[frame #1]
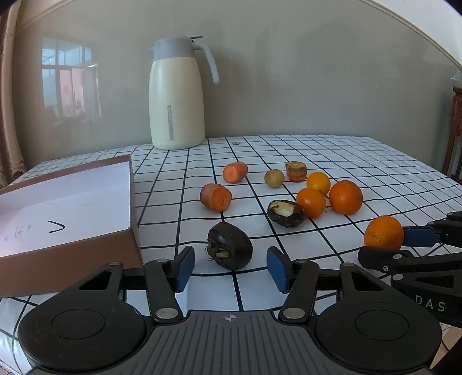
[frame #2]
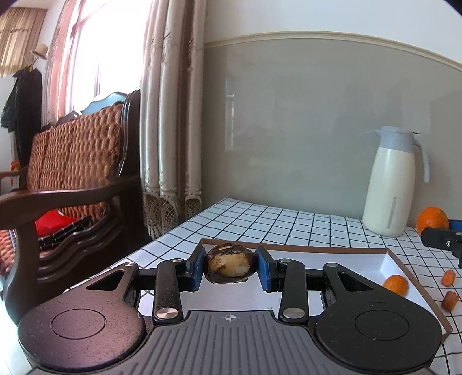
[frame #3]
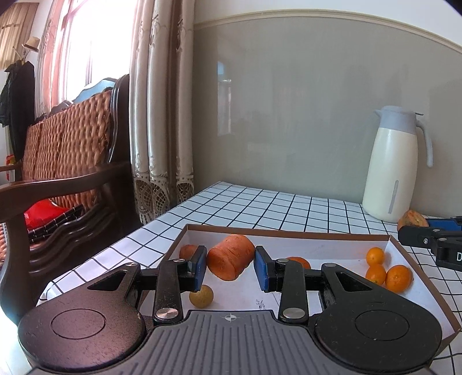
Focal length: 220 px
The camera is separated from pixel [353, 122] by 48.1 centimetres.
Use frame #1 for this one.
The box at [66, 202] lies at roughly 25.6 centimetres from the camera.
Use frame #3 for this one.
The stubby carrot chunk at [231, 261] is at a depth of 13.4 centimetres.
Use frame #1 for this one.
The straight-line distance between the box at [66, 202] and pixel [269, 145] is 42.7 centimetres.
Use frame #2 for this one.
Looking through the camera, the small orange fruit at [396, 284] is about 22.2 centimetres away.
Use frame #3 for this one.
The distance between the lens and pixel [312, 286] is 9.0 centimetres.
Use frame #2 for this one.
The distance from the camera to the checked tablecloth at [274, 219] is 54.3 centimetres.
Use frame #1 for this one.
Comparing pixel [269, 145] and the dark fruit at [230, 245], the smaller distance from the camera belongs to the dark fruit at [230, 245].
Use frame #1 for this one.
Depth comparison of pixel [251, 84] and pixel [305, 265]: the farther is pixel [251, 84].
